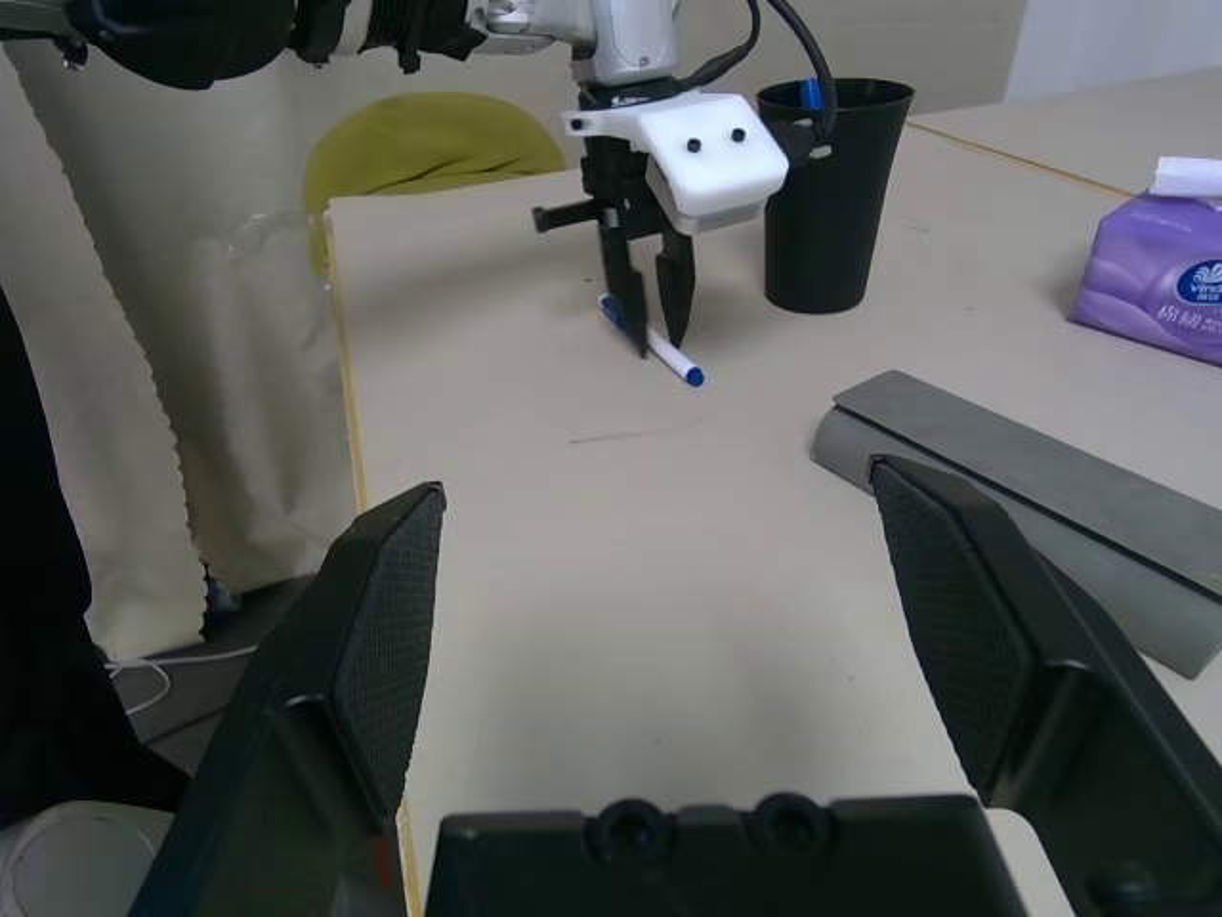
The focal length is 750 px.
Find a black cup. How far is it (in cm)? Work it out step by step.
Location: (821, 234)
Opposite edges: (801, 311), (858, 79)
Apparent span = √((858 - 801)² + (311 - 79)²) = 239 px
Real span ≈ 13.0 cm
Depth = focal length × real span / apparent span = 750 × 13.0 / 239 = 40.8 cm
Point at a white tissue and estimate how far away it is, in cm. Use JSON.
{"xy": [1180, 176], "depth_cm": 35.9}
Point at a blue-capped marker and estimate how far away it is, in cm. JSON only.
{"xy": [659, 344], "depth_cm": 39.9}
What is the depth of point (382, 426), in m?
0.366
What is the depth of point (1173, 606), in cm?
22.6
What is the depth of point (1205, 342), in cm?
35.8
